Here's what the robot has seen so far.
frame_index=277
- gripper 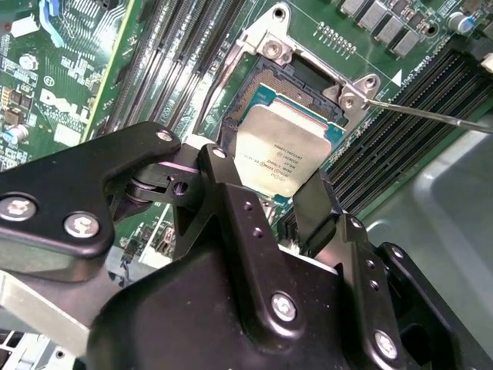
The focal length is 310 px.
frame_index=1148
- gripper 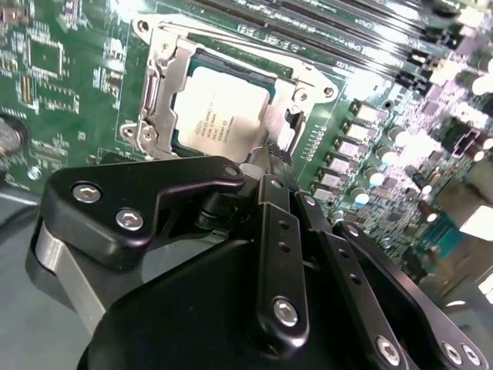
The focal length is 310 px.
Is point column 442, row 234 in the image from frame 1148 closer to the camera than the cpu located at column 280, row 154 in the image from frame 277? No
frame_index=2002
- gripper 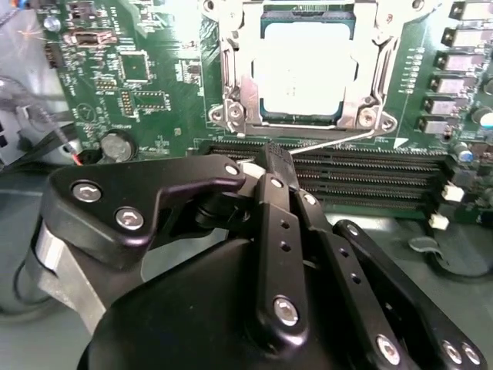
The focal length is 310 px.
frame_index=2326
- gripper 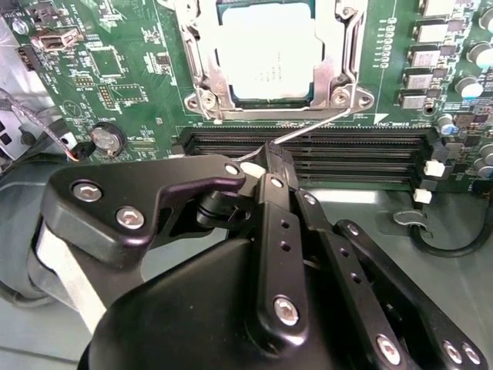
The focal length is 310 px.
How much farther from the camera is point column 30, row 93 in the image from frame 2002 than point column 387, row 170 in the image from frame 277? 27 millimeters
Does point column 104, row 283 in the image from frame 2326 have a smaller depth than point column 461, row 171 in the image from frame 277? Yes
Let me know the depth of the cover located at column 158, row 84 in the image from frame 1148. 148 millimeters
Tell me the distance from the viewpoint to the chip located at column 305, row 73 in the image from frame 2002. 148 millimeters
